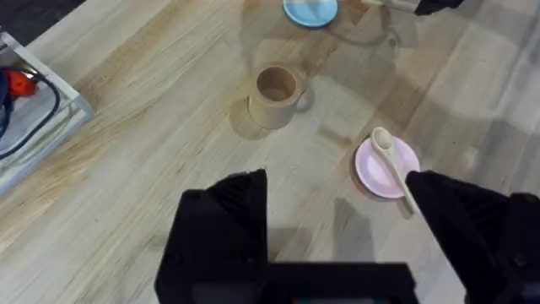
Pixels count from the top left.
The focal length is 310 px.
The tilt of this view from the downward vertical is 21 degrees.
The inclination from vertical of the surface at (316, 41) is 90 degrees.
